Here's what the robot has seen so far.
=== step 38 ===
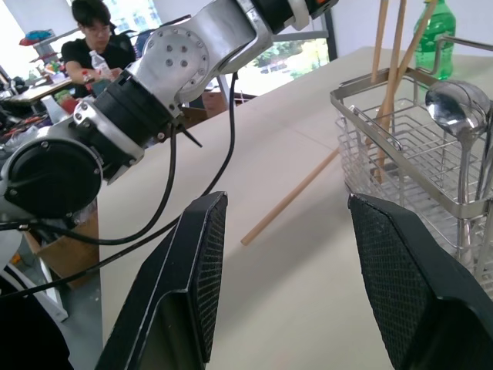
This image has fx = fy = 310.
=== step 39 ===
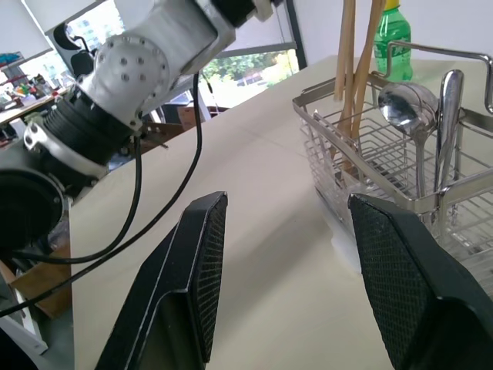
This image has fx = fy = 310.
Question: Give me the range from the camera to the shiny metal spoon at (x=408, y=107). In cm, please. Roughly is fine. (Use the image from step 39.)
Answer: Relative to the camera, the shiny metal spoon at (x=408, y=107) sits at a depth of 21cm.

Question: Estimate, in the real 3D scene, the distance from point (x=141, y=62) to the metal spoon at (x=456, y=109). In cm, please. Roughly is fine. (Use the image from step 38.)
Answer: The distance from point (x=141, y=62) to the metal spoon at (x=456, y=109) is 24cm.

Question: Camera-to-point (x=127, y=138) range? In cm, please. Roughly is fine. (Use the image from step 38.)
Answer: Point (x=127, y=138) appears at a camera distance of 26cm.

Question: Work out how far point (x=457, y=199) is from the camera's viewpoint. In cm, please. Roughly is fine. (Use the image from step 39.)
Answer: From where the picture was taken, point (x=457, y=199) is about 17cm away.

